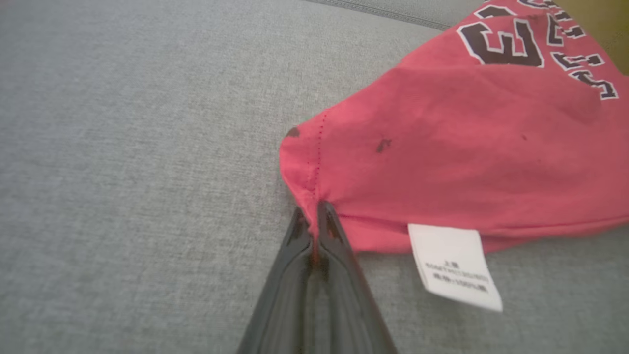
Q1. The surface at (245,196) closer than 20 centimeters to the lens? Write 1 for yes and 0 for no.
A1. 1

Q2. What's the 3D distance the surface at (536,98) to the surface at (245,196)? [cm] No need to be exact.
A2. 15 centimeters

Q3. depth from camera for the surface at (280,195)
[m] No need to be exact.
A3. 0.10 meters

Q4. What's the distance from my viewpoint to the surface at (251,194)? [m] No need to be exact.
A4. 0.10 meters

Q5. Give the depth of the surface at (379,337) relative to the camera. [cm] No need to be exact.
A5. 5 centimeters

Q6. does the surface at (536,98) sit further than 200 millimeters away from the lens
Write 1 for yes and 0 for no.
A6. 0

